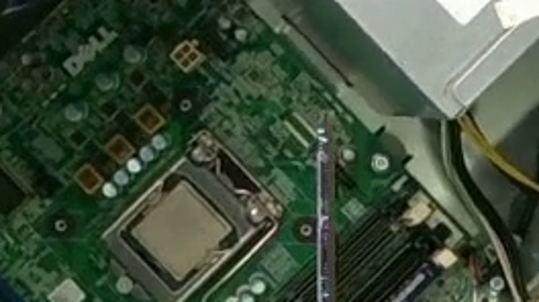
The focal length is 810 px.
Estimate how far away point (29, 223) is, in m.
0.35
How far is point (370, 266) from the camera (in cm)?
34.4
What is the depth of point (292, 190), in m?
0.35
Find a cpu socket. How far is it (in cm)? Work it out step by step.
Location: (205, 217)
Opposite edges: (136, 283), (247, 172)
Size in the image = √((247 − 136)² + (283 − 172)²) = 157 px
Real size ≈ 6.6 cm
Depth = focal length × real size ÷ size in the image = 810 × 6.6 ÷ 157 = 34.1 cm
